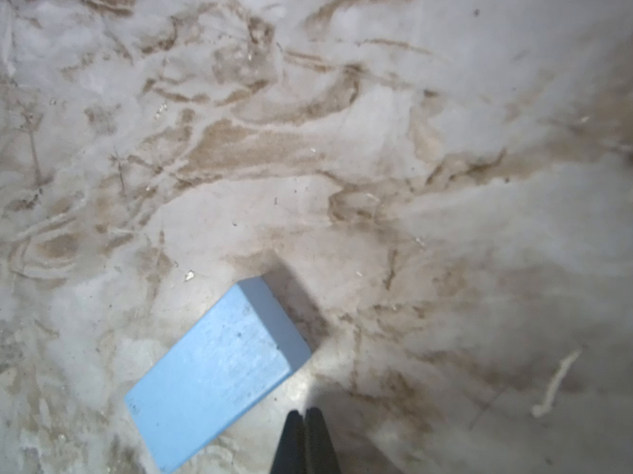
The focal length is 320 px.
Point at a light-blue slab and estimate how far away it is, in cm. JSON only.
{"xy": [243, 348], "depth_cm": 9.0}
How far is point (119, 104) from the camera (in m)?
0.129
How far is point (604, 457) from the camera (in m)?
0.073
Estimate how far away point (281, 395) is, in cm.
10.2
